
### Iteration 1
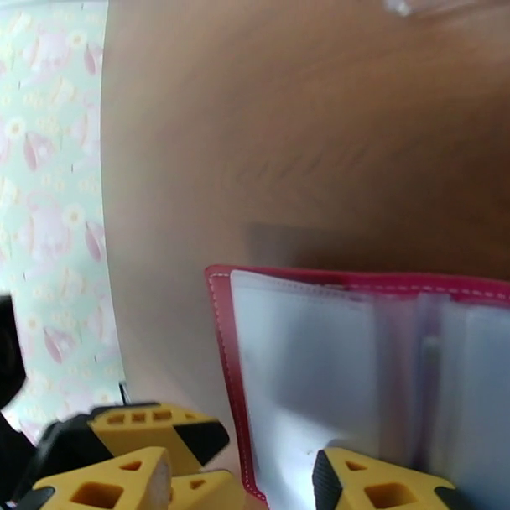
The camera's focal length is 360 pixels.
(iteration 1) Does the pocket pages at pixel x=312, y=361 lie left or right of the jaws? Right

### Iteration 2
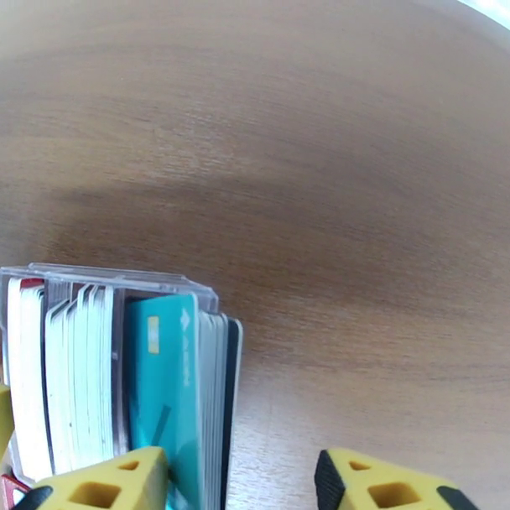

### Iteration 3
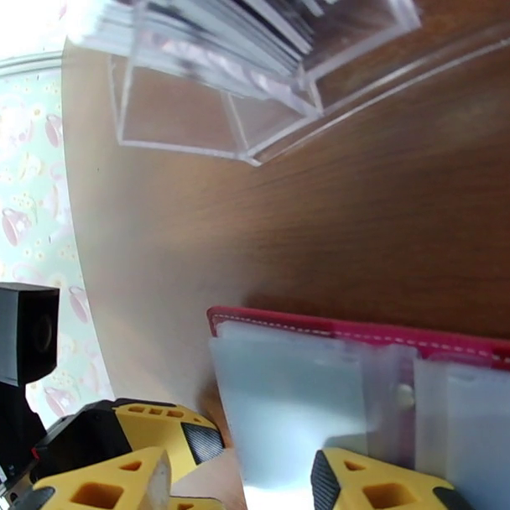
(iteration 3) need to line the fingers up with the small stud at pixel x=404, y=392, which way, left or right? Right

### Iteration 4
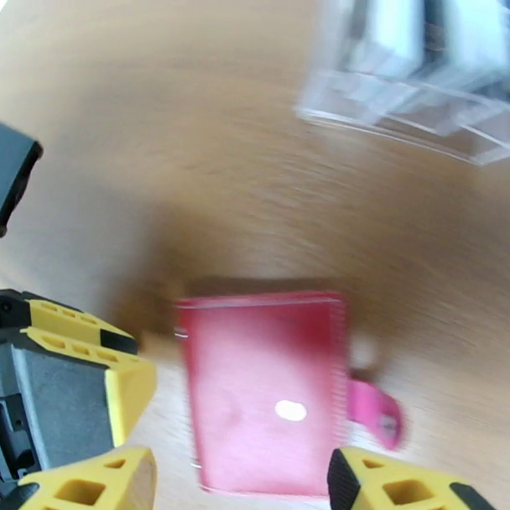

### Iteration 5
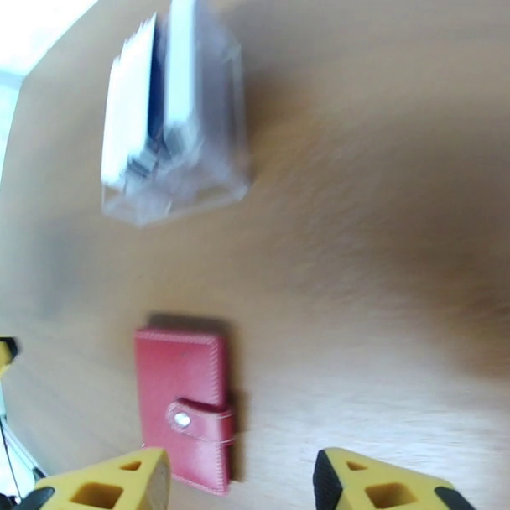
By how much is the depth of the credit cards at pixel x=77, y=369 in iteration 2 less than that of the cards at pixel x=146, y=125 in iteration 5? 51mm
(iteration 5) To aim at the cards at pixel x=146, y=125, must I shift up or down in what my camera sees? Up
